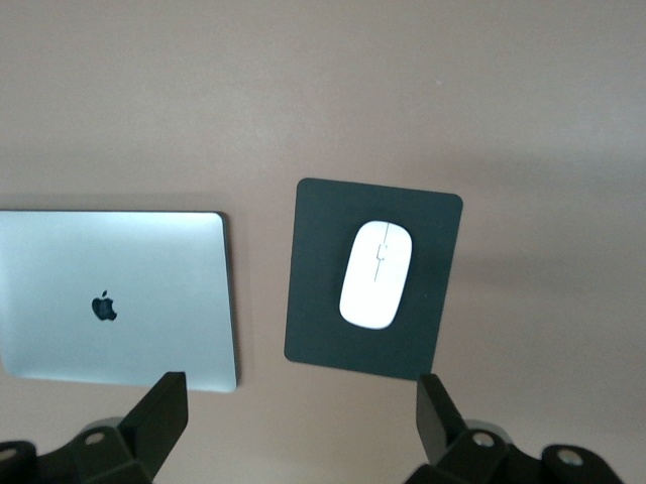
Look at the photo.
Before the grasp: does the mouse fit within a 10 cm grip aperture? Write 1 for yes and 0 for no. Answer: 1
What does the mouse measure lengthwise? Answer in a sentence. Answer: A ruler laid along the mouse would read about 11.3 cm.
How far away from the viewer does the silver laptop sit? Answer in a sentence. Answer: Relative to the camera, the silver laptop sits at a depth of 44.1 cm.
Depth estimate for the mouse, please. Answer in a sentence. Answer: The z-distance from the camera to the mouse is 37.8 cm.
